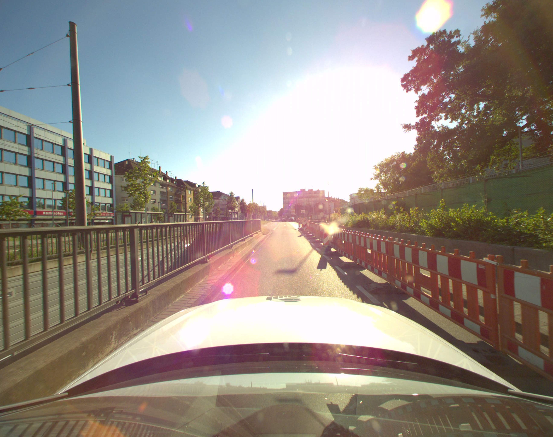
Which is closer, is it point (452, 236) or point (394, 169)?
point (452, 236)

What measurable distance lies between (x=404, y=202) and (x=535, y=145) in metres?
6.88

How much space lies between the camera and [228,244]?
24.6 feet

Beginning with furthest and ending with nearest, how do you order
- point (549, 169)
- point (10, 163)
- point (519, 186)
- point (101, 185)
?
point (101, 185), point (10, 163), point (519, 186), point (549, 169)

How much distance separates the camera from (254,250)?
31.6 ft

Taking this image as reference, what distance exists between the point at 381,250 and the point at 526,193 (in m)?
5.99

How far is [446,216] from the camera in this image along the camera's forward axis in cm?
707

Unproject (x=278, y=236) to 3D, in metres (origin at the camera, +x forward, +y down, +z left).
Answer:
(17.21, 1.59, 0.18)

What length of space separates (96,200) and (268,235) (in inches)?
1866

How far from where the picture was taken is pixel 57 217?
37100 mm

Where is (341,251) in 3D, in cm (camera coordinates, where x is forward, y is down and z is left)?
(799, 132, -236)

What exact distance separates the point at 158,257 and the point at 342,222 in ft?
61.0

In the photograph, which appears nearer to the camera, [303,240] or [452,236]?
[452,236]

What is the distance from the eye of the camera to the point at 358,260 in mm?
6240

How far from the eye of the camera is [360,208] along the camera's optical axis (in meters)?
24.6

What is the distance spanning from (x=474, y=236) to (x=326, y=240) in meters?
5.22

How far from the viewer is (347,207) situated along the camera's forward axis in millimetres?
31094

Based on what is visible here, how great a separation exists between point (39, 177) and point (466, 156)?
59.2 m

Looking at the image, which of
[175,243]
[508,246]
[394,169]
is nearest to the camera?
[175,243]

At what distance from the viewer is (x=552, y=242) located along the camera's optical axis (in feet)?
12.8

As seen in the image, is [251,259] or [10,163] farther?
[10,163]

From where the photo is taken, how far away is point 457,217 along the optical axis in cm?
685

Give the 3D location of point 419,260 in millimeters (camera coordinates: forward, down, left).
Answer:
(3384, 696, -2269)
